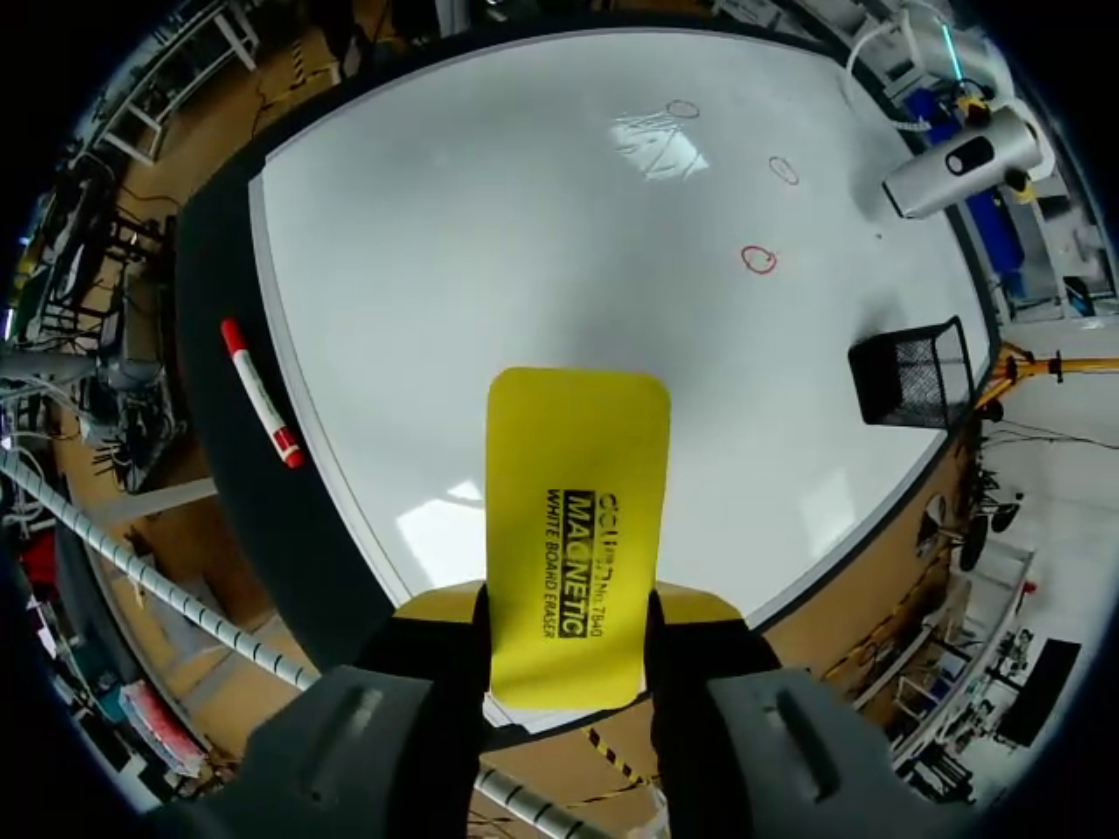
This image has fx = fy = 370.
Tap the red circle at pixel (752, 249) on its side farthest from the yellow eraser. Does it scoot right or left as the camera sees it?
left
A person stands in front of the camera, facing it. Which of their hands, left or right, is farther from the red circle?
right
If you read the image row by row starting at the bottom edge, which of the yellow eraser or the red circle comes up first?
the yellow eraser
